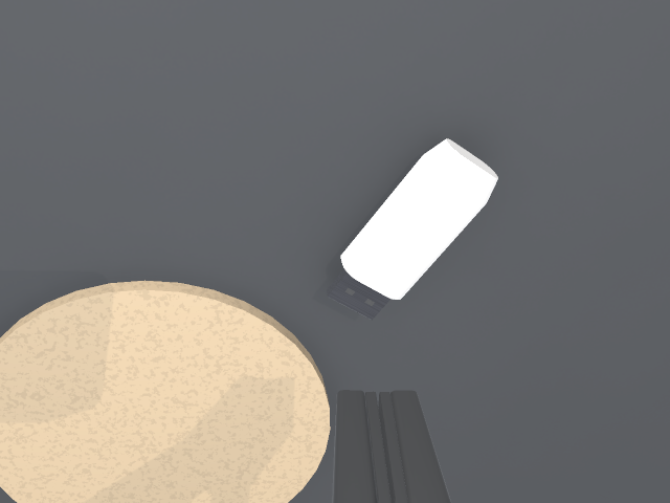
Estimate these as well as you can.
(1) Distance from camera to the spot at pixel (105, 472): does it exceed 10 cm?
Solution: Yep.
(2) From this vantage point, how far off is the spot at pixel (653, 297)? Reply in plain English.
Solution: Around 19.6 cm.
(3) From the camera, how far is the plug at (412, 227)? Reply in plain English.
Solution: That's 16.3 cm.
(4) Is the spot at pixel (58, 27) nearer the camera than the coaster at (149, 400) is?
Solution: Yep.
(5) I'd like to know the distance between the coaster at (149, 400) and the plug at (412, 227). Reply in plain English.
Solution: Roughly 8.6 cm in a straight line.
